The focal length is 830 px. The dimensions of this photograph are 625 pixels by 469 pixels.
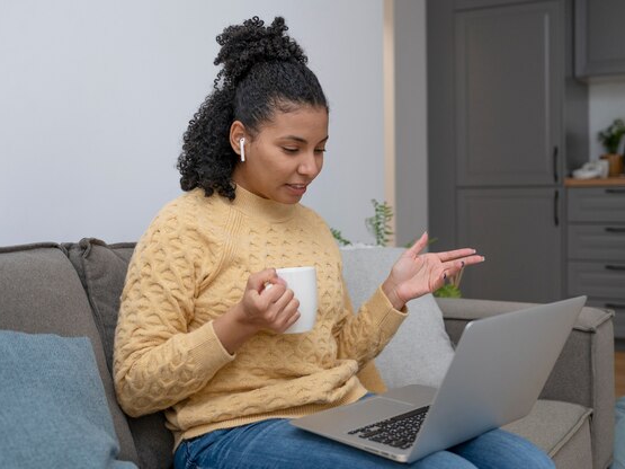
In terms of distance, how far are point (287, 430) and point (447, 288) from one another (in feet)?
5.08

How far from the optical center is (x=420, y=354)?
1975 millimetres

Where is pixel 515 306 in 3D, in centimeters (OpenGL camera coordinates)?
(51, -18, -209)

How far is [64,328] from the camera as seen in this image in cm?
130

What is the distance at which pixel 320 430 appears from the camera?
1.15 meters

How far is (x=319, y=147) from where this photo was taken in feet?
4.60

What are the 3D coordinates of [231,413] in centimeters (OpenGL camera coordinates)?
(-12, -27, -126)

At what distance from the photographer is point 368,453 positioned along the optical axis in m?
1.11

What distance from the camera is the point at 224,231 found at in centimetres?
134

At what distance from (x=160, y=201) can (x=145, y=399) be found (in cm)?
79

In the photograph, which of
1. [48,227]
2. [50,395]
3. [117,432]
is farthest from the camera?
[48,227]

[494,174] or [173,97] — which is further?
[494,174]

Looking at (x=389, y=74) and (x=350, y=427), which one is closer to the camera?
(x=350, y=427)

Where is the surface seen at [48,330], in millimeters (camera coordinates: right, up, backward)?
(-404, -148, -1272)

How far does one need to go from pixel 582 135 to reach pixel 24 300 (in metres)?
4.20

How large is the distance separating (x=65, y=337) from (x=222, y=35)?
0.59 metres

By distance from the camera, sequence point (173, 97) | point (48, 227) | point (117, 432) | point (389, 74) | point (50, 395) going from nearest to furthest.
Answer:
point (50, 395), point (117, 432), point (48, 227), point (173, 97), point (389, 74)

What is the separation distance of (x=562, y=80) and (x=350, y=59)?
6.72 ft

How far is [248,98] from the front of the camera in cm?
138

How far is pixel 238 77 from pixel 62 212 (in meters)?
0.52

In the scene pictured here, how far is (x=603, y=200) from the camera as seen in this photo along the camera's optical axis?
443 cm

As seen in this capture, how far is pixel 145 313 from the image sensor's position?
4.02 feet

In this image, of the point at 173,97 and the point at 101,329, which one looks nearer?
the point at 101,329
